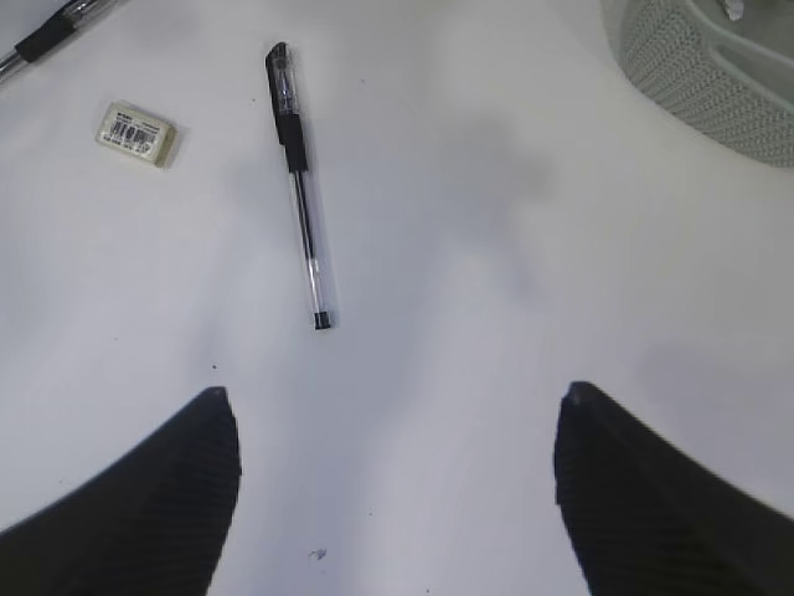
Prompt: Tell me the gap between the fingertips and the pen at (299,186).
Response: 0.217 m.

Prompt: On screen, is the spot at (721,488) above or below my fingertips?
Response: Below.

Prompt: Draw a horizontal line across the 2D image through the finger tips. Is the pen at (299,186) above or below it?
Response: Above.

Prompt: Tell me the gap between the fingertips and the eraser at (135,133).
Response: 0.254 m.

